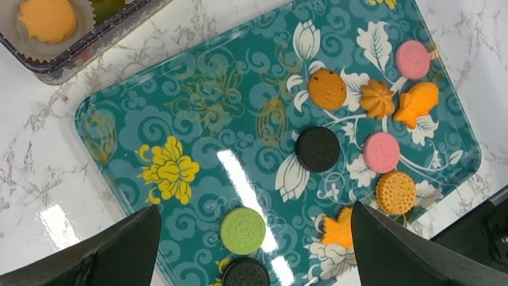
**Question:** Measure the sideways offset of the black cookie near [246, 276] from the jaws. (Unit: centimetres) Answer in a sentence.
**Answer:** It's 0.8 cm left.

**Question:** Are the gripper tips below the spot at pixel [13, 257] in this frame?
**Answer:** No.

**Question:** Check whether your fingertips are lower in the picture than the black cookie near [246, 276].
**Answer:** No.

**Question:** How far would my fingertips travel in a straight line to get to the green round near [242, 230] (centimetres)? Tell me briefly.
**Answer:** Estimated at 21.1 cm.

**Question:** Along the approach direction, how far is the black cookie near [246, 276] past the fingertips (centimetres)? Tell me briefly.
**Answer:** Approx. 6.3 cm.

